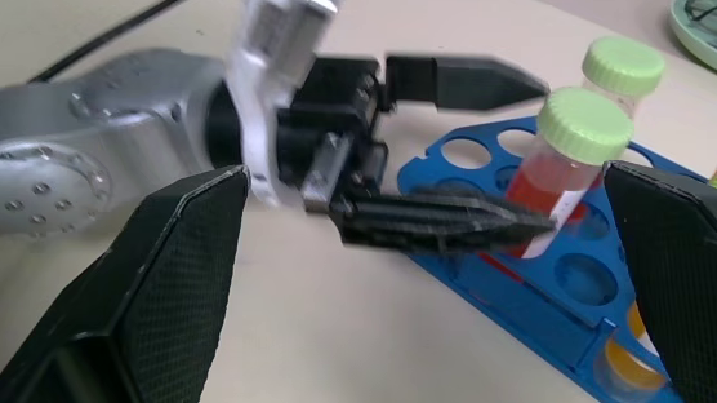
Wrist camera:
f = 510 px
1. Would the robot find the green cap near (583, 124) narrow enough for its fingers, which open to 2 inches?
(A) Yes
(B) No
A
2. I need the image direction: is the green cap near (583, 124) up or down from the blue rack near (562, 301) in this shot?
(A) up
(B) down
A
